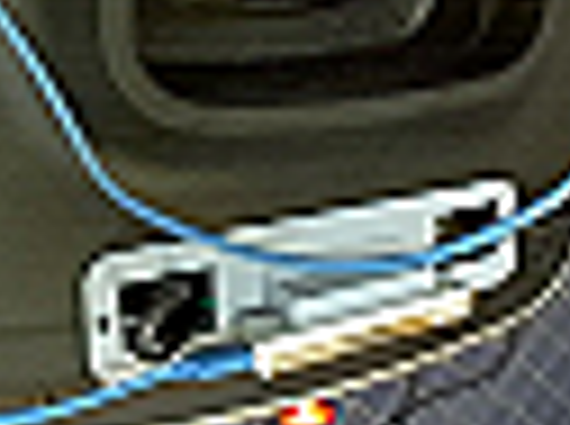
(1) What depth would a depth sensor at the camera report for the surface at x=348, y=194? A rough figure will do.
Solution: 14 inches
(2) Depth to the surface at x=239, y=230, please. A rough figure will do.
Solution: 13 inches
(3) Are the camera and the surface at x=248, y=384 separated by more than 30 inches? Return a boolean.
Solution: false
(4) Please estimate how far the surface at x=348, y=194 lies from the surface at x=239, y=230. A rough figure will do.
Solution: 2 inches
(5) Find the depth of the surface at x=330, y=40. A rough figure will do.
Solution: 15 inches
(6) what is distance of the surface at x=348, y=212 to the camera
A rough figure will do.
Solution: 14 inches
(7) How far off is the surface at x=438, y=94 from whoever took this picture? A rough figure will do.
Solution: 13 inches
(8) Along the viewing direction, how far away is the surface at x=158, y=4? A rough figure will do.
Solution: 13 inches
